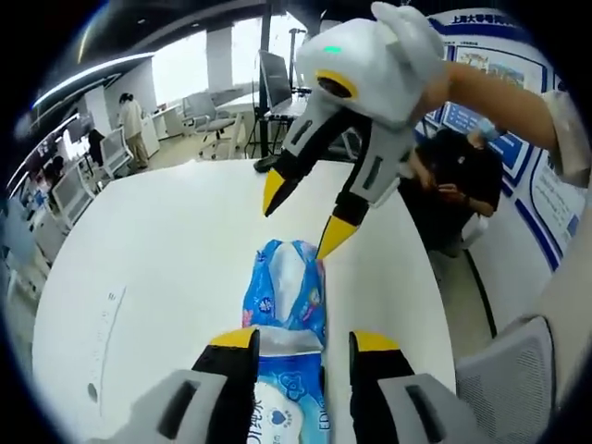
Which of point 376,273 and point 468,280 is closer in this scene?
point 376,273

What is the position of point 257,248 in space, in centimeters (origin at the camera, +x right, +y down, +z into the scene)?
(-7.9, 1.1, 31.9)

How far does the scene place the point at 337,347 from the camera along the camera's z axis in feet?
0.720

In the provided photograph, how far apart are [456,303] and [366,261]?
4.084ft

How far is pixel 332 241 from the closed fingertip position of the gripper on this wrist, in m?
0.066

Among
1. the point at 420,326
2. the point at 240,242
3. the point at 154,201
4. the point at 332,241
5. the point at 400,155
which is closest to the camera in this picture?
the point at 400,155

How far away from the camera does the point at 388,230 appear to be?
1.177 feet

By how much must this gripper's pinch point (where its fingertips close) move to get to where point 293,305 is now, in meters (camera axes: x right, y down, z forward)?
(-0.010, 0.018, 0.075)

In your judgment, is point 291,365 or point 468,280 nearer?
point 291,365

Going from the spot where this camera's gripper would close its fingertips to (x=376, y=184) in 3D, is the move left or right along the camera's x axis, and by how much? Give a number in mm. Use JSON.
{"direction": "right", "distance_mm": 55}

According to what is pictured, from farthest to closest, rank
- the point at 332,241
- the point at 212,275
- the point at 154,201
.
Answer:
the point at 154,201 → the point at 212,275 → the point at 332,241

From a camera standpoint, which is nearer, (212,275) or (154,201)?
(212,275)

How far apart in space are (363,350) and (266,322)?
0.135m

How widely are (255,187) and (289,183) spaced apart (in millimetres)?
296

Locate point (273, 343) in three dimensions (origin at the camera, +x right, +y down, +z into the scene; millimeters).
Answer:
(-33, 105, 179)

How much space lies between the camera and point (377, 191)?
5.20 inches

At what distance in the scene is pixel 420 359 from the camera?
0.200 m

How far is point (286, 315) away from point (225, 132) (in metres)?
3.064

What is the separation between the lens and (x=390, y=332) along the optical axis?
0.756 feet

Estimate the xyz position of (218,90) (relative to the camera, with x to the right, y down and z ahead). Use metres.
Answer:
(-1.722, -3.012, 2.717)

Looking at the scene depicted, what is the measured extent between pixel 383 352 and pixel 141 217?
0.547 meters

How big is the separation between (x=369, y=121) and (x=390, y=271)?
244 mm

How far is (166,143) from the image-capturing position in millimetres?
2830

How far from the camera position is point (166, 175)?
498 millimetres

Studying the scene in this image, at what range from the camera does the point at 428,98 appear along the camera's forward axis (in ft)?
0.276

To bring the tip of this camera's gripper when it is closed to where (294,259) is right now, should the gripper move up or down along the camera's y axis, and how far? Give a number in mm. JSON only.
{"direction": "up", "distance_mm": 29}

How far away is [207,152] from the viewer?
7.632 ft
